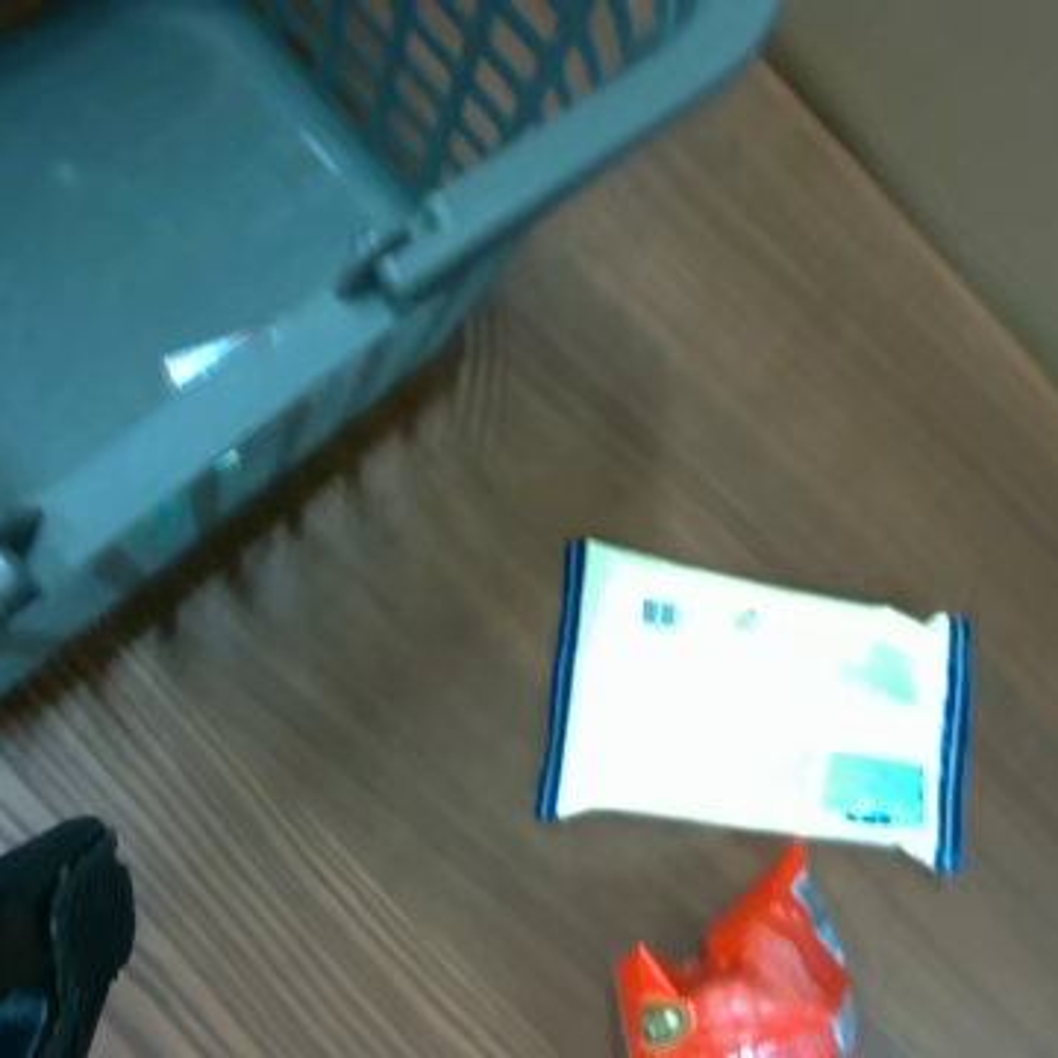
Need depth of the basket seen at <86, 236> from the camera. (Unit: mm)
427 mm
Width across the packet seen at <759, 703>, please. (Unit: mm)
122 mm
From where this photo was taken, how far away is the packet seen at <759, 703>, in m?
0.487 m
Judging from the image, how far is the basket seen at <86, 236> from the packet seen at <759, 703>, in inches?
15.3 in
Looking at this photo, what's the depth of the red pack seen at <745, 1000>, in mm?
422 mm
